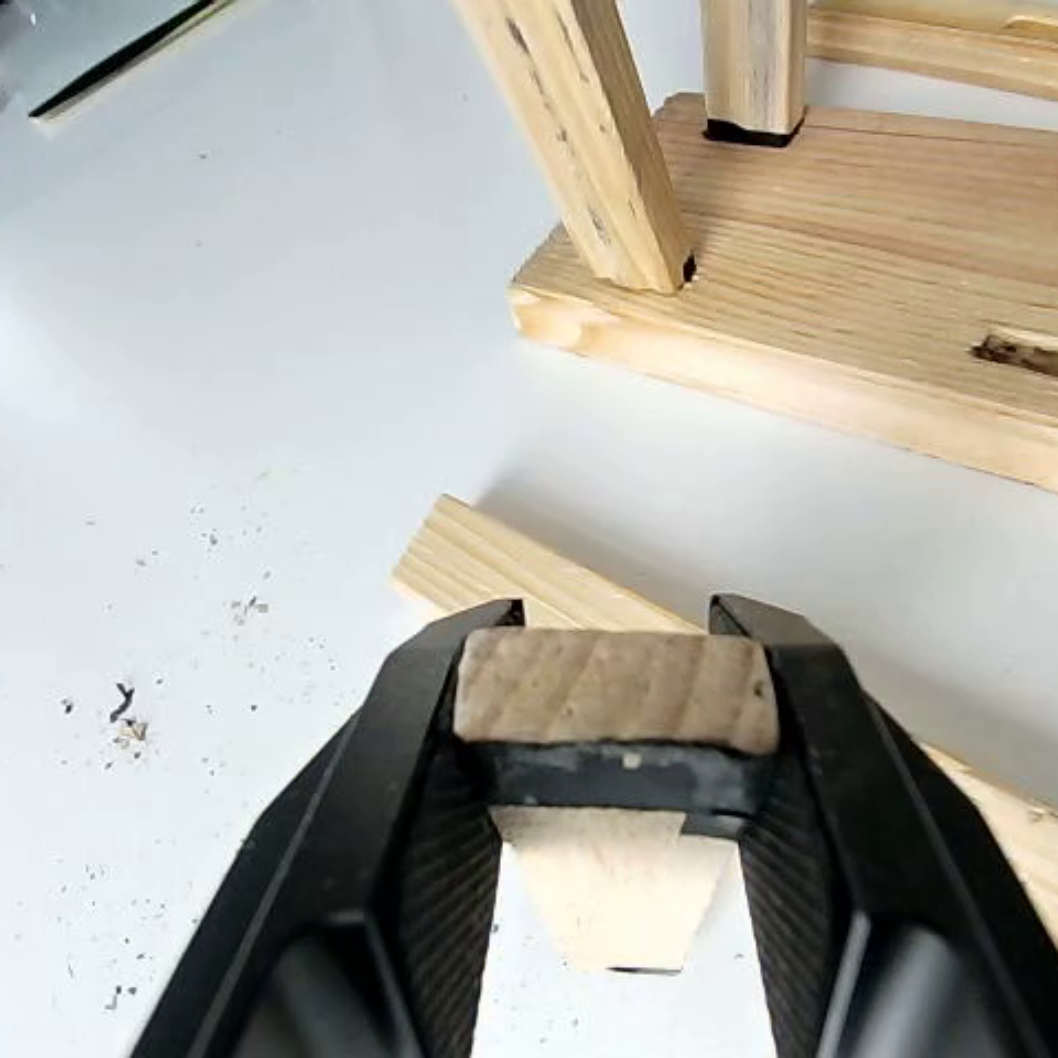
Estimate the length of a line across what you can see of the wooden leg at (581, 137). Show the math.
Physical size: about 3.4 cm
Opposite edges: (539, 158), (646, 106)
Apparent size = sqrt((646 - 539)^2 + (158 - 106)^2) = 119 px
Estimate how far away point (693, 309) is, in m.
0.231
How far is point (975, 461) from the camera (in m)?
0.205
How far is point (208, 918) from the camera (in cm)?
5.4
